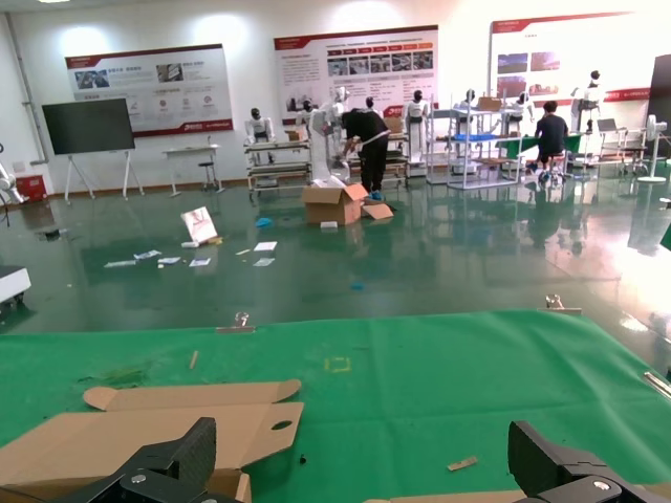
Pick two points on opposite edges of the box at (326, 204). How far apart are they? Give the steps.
Physical span ≈ 63.4 cm
Opposite edges: (305, 206), (360, 203)
Span in pixels = √((360 − 305)² + (206 − 203)²) = 55 px
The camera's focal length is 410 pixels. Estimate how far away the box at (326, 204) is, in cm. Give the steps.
Depth = focal length × physical span / span in pixels = 410 × 63.4 / 55 = 472.6 cm
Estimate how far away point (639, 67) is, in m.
5.517
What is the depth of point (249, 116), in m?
6.152
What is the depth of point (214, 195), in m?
6.802
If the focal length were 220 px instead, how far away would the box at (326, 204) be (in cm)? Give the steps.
Depth = focal length × physical span / span in pixels = 220 × 63.4 / 55 = 253.6 cm
